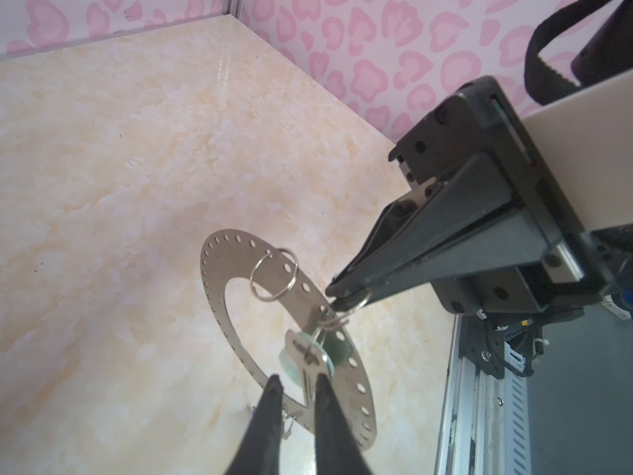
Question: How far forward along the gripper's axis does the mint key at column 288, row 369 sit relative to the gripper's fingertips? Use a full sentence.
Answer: The fingertips would draw level with the mint key at column 288, row 369 after a forward move of 2.8 cm.

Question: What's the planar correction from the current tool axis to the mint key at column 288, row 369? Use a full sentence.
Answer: The sideways and vertical offset from the gripper's axis to the mint key at column 288, row 369 is 0.5 cm left and 2.7 cm down.

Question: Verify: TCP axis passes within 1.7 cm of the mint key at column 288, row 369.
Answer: No

